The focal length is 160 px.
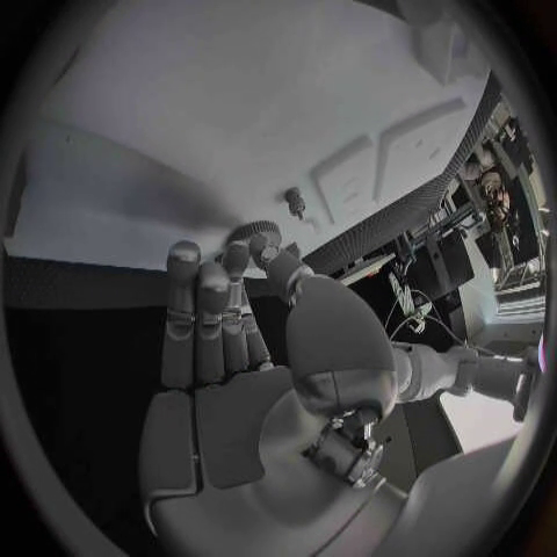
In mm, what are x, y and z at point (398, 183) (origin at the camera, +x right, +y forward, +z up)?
(163, 152, 99)

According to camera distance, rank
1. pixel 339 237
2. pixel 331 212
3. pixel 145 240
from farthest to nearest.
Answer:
pixel 339 237
pixel 331 212
pixel 145 240

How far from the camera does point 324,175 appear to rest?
0.11 m

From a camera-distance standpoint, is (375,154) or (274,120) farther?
(375,154)

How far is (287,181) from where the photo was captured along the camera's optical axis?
10.9 centimetres

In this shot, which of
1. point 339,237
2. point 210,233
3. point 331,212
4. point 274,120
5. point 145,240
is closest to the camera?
point 274,120

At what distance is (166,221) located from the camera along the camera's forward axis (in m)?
0.09

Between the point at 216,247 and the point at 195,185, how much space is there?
75 mm

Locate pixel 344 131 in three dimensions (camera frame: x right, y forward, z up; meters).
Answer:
(0.045, 0.077, 0.075)

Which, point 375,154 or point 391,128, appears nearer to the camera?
point 391,128

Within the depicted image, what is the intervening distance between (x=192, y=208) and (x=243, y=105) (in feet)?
0.22

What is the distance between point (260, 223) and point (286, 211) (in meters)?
0.03

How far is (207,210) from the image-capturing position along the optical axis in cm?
10.4

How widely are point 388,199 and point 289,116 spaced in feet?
0.68

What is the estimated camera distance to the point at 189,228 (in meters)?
0.11

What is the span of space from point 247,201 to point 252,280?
0.665ft

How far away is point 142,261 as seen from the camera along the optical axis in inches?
4.53

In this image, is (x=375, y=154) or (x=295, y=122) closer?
(x=295, y=122)

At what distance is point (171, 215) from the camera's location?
0.09 m

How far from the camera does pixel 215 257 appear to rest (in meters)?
0.17

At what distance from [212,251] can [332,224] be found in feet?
0.53

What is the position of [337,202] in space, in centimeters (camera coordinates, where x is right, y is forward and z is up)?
(6.4, 14.6, 6.2)

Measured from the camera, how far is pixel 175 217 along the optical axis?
95mm
